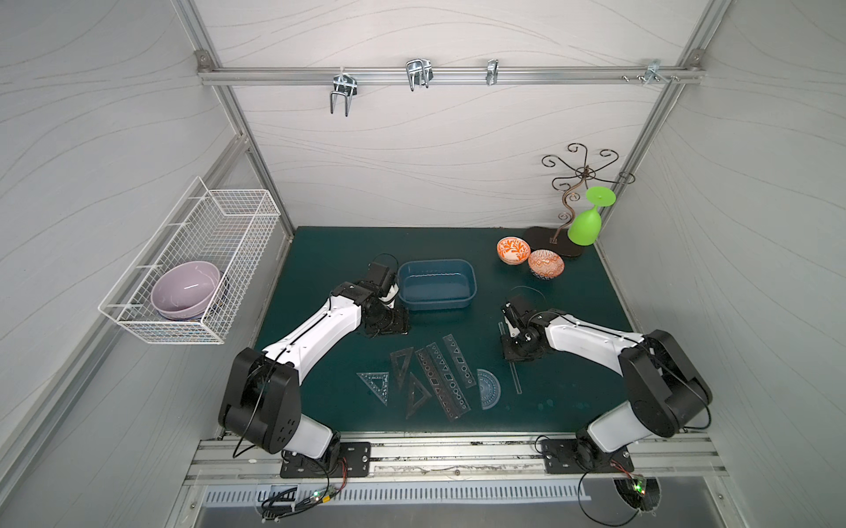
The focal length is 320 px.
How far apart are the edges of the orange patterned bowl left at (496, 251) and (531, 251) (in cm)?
12.0
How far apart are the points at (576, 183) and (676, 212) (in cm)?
26.9
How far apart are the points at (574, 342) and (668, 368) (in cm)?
14.2
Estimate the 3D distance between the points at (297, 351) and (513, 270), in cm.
81.5
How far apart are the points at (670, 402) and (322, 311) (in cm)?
54.6
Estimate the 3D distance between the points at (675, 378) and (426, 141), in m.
0.83
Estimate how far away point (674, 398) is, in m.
0.45
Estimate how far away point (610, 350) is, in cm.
51.5
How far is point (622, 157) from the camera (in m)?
1.04
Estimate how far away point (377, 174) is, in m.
1.07
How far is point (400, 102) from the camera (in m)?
0.90
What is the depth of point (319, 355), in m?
0.52
